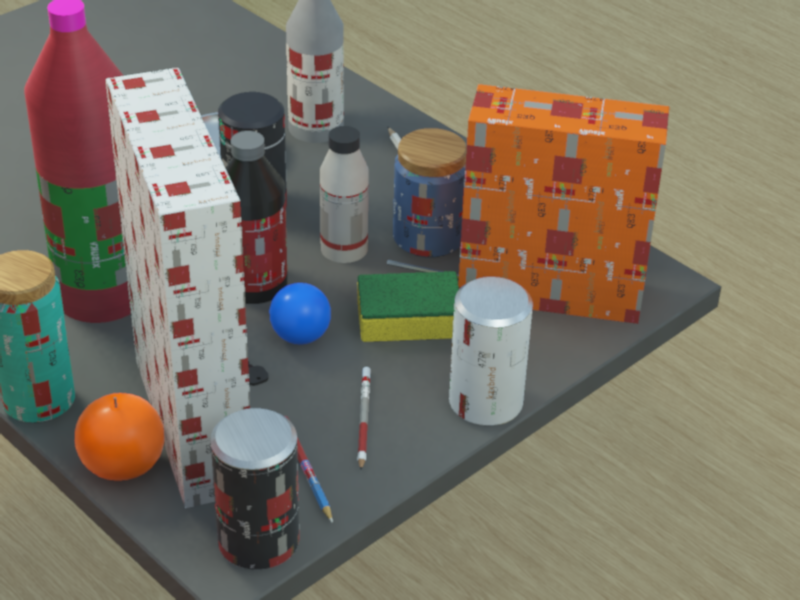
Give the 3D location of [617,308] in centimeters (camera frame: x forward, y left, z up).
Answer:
(150.6, -20.7, -0.8)

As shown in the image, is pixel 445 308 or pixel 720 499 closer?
pixel 445 308

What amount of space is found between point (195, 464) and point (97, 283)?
260mm

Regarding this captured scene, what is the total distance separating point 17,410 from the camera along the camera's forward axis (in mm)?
1376

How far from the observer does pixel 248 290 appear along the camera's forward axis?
4.963 feet

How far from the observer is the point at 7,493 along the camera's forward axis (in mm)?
2365

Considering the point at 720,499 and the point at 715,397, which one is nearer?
the point at 720,499

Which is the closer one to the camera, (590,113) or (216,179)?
(216,179)

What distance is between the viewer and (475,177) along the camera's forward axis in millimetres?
1442

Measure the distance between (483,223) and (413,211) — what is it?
101 millimetres

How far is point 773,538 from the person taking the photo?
2.331 meters

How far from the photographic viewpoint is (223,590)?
1.248 metres

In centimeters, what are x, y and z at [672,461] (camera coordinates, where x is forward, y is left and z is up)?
(245.0, -42.1, -25.0)

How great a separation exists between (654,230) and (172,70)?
176.5cm

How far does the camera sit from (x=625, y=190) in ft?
4.662

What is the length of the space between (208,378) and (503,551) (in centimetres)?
114.7

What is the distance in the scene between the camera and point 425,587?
2.243 m

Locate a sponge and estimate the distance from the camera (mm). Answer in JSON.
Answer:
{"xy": [407, 306], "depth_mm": 1473}
